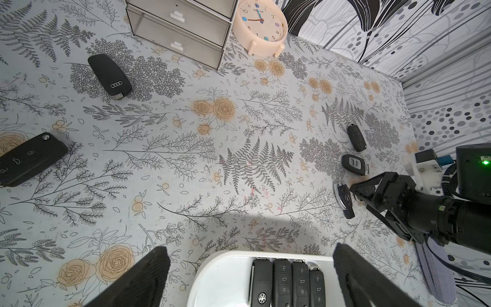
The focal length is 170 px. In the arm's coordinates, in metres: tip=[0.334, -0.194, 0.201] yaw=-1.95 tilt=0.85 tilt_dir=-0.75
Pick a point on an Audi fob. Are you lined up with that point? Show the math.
Audi fob: at (110, 77)
Going straight down, the gripper lands at: (201, 227)
Gap right in the image ≈ -0.147 m
Gap up in the image ≈ 0.196 m
Image right, in the arm's axes = (cos(yaw), sin(yaw)) = (cos(-1.95), sin(-1.95)) = (-0.370, -0.929)
Image up, in the arm's axes = (-sin(yaw), cos(yaw)) = (0.929, -0.370)
Move = gap right × image right + gap up × image up = -0.147 × (-0.370, -0.929) + 0.196 × (0.929, -0.370) = (0.236, 0.064) m
Goal = tip + move = (0.334, -0.194) + (0.236, 0.064) = (0.570, -0.130) m
Length of the move = √(0.236² + 0.064²) = 0.245 m
Lined up (within 0.02 m)? 0.245 ≥ 0.02, so no
